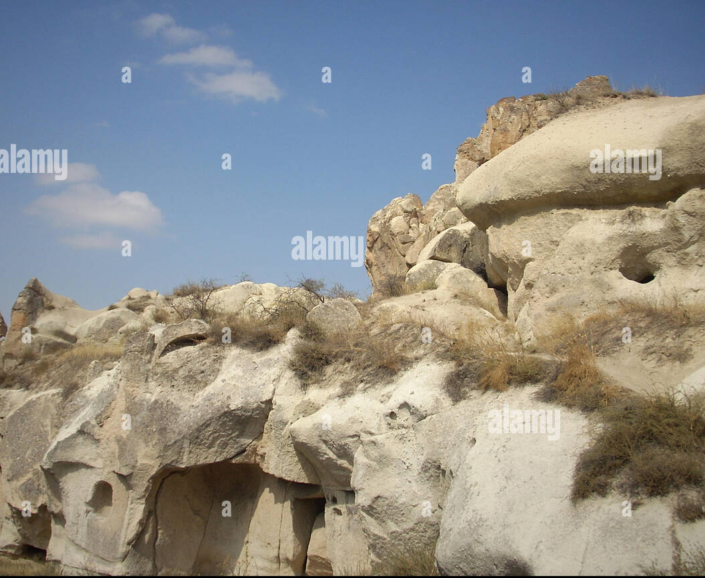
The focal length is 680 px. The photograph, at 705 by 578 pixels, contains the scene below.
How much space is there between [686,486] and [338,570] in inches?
199

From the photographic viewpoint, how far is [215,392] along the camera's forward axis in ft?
34.9

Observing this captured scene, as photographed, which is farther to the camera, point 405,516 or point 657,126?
point 657,126

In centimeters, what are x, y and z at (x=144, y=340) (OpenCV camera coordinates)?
(-356, 87, 1158)

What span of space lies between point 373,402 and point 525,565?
3.54 meters

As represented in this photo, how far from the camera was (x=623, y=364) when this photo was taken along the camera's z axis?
806 centimetres

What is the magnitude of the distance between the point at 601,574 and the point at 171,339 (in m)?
7.96

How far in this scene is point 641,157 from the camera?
10425mm

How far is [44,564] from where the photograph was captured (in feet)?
40.1

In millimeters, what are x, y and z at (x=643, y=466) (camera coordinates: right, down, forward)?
(2585, 1572, 6186)

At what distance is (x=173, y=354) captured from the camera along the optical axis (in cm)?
1140

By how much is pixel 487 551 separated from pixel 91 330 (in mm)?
16930

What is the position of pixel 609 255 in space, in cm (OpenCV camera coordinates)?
(388, -51, 1049)

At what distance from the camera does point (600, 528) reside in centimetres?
600

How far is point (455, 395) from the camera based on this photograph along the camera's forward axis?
8625 millimetres

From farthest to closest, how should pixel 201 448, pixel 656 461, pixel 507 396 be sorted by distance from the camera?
pixel 201 448
pixel 507 396
pixel 656 461

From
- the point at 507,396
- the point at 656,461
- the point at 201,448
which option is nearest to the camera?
the point at 656,461

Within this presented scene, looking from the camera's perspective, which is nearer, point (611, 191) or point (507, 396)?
point (507, 396)

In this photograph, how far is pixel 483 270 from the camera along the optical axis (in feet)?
47.9

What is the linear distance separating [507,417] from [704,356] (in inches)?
87.8

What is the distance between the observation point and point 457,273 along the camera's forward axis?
1387cm

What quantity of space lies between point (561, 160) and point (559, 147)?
295 mm

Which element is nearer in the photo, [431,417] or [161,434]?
[431,417]
